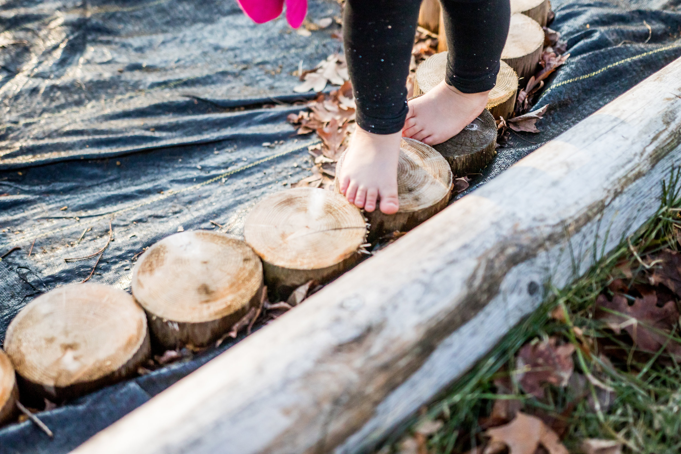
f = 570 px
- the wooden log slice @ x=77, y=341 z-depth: 833 millimeters.
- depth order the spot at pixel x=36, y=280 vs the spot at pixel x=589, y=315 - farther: The spot at pixel x=36, y=280.
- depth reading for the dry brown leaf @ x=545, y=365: 815 millimeters.
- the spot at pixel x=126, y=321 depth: 859 millimeters.
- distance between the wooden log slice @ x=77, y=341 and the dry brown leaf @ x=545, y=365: 678 millimeters.
